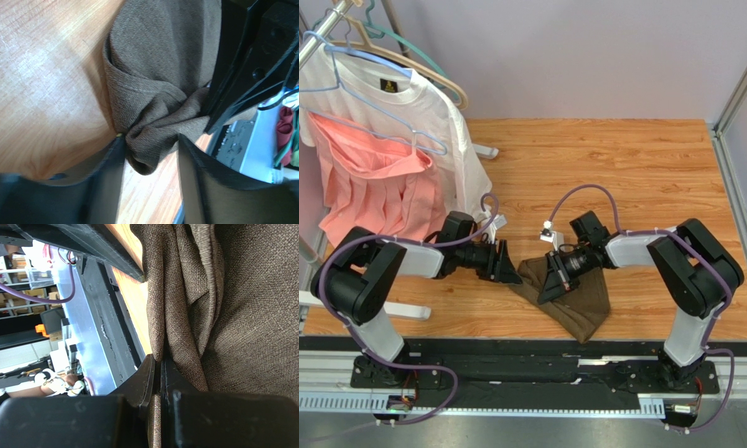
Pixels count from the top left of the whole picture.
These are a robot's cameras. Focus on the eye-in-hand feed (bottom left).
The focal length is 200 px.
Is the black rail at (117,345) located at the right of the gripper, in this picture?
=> No.
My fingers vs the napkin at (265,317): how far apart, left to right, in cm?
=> 5.4 to the right
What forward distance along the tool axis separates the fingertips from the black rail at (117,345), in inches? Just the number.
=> 4.0
